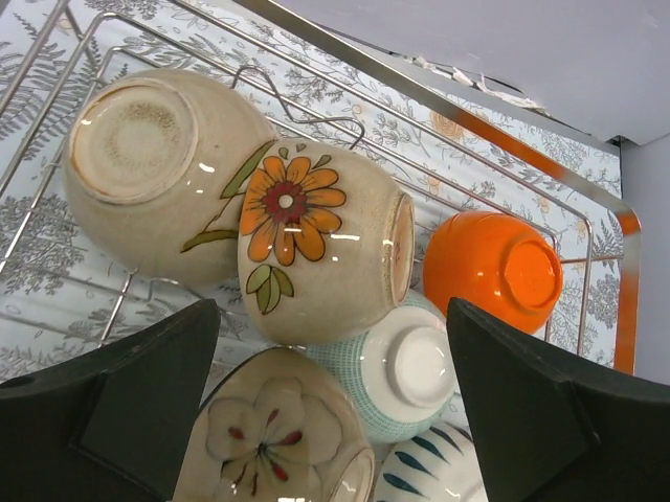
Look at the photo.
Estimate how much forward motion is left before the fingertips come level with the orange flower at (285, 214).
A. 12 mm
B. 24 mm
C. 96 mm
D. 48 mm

D.

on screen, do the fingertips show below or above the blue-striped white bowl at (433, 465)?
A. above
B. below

A.

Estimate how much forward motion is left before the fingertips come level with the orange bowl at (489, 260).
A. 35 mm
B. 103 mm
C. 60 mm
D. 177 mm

B.

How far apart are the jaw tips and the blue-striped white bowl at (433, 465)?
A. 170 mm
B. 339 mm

A.

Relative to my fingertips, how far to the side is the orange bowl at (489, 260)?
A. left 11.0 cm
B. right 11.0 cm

B.

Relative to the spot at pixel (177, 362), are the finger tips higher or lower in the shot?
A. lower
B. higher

B.

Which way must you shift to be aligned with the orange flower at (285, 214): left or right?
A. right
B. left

B.

